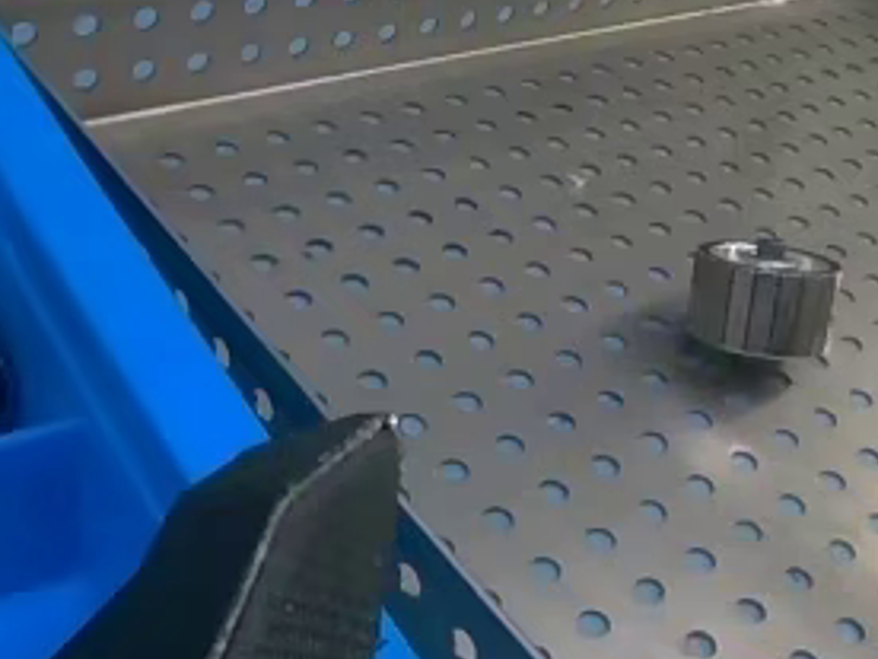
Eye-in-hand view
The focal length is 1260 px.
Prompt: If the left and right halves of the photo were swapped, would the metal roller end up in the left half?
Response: yes

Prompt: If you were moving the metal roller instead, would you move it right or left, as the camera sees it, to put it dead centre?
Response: left

